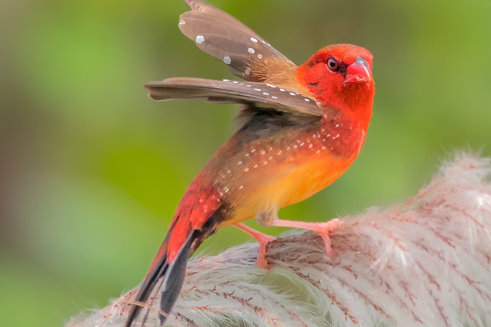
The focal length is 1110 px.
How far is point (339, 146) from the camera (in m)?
0.326
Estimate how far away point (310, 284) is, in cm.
32.2
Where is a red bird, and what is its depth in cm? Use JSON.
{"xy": [263, 143], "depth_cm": 31.6}
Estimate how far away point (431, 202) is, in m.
0.323
